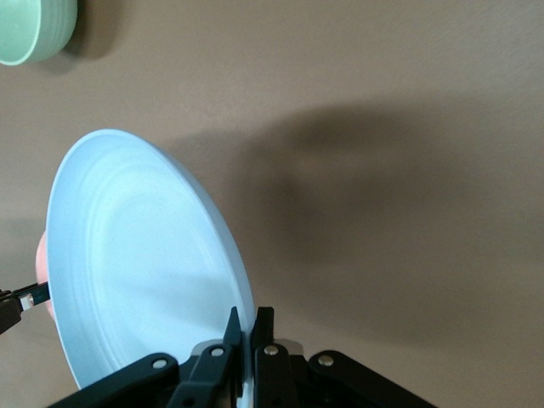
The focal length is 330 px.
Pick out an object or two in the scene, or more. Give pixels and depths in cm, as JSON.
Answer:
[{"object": "blue plate", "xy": [137, 264], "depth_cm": 21.9}]

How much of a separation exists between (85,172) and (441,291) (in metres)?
0.258

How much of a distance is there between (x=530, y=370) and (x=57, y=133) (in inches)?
20.16

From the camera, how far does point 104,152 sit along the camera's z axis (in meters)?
0.188

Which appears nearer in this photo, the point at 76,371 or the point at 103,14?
the point at 76,371

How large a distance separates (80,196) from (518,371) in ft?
1.078

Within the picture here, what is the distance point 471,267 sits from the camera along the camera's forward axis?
228mm

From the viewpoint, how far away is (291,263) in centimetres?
29.6

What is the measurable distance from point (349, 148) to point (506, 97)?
3.87 inches

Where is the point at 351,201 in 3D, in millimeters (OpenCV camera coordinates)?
(60, -3, 254)

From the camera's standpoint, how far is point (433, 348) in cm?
25.7

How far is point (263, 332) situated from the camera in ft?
0.434

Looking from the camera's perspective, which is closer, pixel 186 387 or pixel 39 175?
pixel 186 387

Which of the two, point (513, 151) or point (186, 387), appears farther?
point (513, 151)

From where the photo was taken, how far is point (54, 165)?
0.412 meters

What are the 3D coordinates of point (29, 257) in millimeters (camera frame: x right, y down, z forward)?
(-376, 80, 501)

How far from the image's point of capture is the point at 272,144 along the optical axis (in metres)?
0.269

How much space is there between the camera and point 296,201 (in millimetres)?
276
